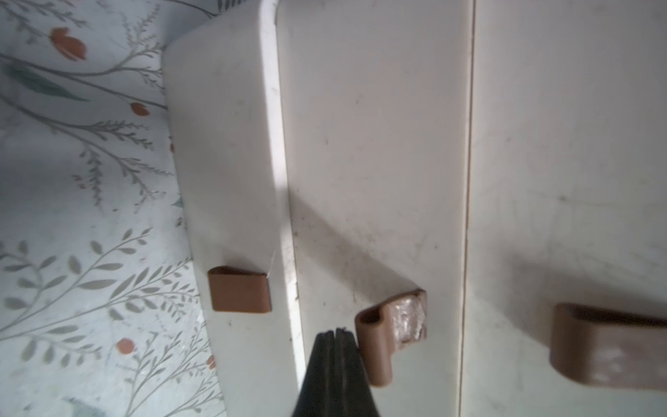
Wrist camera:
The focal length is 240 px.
Q1. Along the viewing direction, how far away is point (261,320), in m?
A1. 0.134

Q2. Along the viewing direction, how far away is point (309,129), in m?
A2. 0.109

Q3. Along the viewing direction, how far away is point (413,207), in m?
A3. 0.100

Q4. Along the viewing direction, how far away is point (400,387), in m?
A4. 0.120

Q5. Along the viewing direction, how far away is point (504,375), in m?
A5. 0.097

Q6. Along the viewing direction, how far away is point (415,359), in m?
A6. 0.113

Q7. Depth of point (84,235) from the viewer, in m?
A7. 0.109

